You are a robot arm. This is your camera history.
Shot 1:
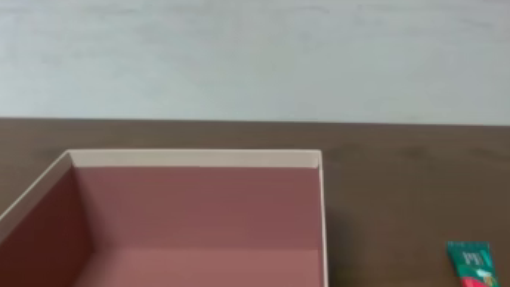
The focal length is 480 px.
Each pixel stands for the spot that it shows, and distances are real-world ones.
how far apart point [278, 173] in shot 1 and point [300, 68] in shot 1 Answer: 10.5 inches.
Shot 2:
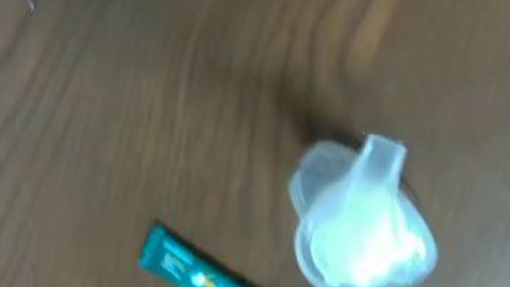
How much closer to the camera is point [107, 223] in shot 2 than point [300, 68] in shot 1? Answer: 8.4 inches.
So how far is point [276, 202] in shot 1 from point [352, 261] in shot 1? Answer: 3.2 inches.
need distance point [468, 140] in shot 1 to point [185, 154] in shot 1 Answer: 14.3 inches.
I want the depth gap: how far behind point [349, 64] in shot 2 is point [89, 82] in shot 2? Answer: 2.1 inches.
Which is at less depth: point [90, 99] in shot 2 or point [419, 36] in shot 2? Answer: Point [419, 36] in shot 2.
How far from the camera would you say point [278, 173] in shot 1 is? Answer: 13.5 inches.
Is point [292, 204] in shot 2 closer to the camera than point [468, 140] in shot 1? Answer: Yes.
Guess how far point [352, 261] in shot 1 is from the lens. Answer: 14.6 inches.
